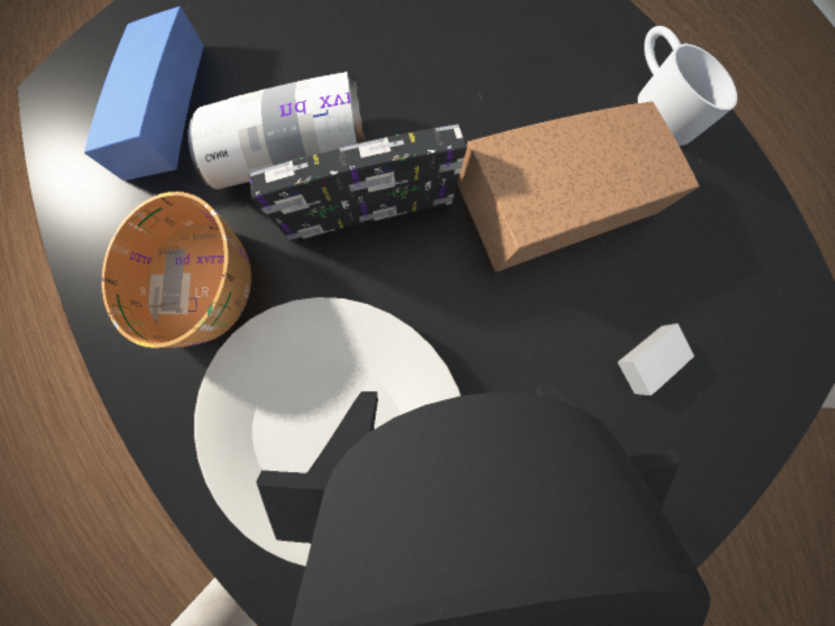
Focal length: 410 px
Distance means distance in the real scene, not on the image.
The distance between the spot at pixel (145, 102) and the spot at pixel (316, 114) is 14.9 centimetres.
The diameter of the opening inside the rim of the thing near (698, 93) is 6.7 centimetres.
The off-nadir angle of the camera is 7 deg.
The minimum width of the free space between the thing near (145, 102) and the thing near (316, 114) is 4.2 centimetres.
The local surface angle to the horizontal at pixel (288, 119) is 24 deg.
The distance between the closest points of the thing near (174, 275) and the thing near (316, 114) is 1.7 centimetres.
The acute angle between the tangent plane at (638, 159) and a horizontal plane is 0 deg.
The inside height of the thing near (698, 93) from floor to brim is 6.9 centimetres.
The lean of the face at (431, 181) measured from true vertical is 0 deg.
